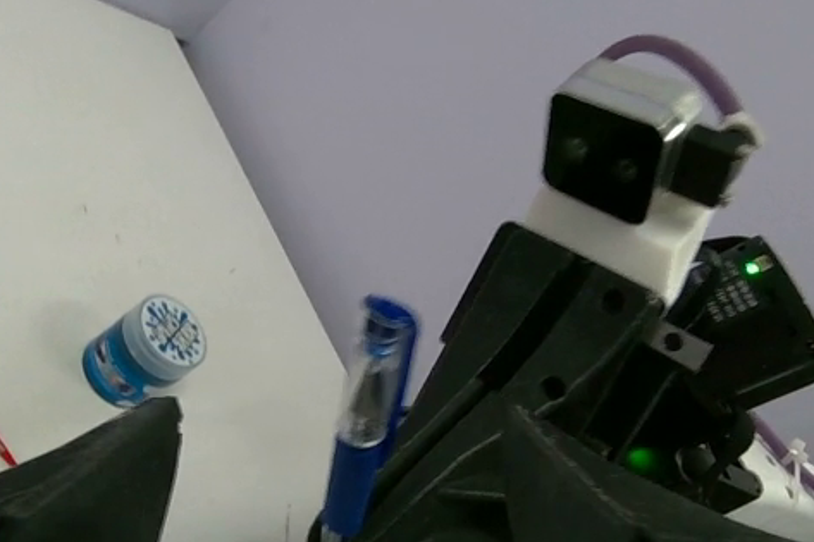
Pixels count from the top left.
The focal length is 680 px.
> What's the sideways correction so the jaws line up with the blue pen near column 381, row 358? Give it in mm.
10 mm to the right
